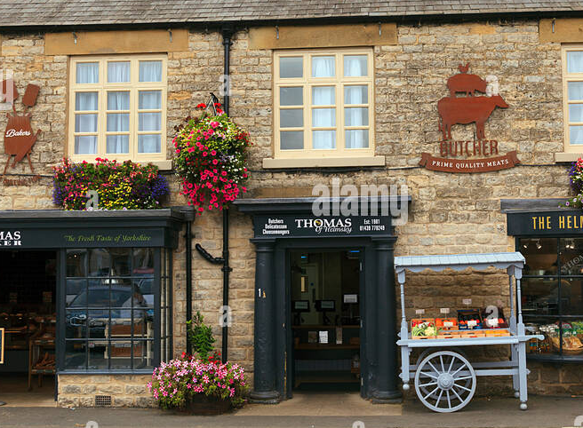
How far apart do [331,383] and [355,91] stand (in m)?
5.19

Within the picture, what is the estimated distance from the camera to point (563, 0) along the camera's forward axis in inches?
474

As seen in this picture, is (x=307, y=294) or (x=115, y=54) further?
(x=307, y=294)

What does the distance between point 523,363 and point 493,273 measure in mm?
1779

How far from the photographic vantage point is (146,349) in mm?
11728

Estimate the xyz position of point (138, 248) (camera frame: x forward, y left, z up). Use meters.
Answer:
(11.78, 2.43, -0.56)

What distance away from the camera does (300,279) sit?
1561cm

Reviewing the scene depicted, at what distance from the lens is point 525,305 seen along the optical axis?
37.7ft

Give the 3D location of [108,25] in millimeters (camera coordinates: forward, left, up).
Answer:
(12674, 3062, 3190)

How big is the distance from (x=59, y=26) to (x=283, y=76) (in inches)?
154

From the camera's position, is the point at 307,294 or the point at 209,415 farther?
the point at 307,294

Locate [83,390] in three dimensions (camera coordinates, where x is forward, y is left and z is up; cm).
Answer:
(1164, 328, -280)

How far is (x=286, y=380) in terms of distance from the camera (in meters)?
11.7

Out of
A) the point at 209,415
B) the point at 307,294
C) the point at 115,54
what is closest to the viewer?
the point at 209,415

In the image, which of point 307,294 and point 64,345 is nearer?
point 64,345

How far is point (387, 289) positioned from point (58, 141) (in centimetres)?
608

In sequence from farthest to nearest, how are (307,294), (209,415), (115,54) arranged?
(307,294) > (115,54) > (209,415)

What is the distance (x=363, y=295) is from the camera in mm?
11528

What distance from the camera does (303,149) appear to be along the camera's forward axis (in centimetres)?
1218

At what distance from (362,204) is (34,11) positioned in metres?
6.89

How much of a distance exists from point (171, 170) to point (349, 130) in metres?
3.05

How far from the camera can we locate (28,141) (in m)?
12.6

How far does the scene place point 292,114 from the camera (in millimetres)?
12289
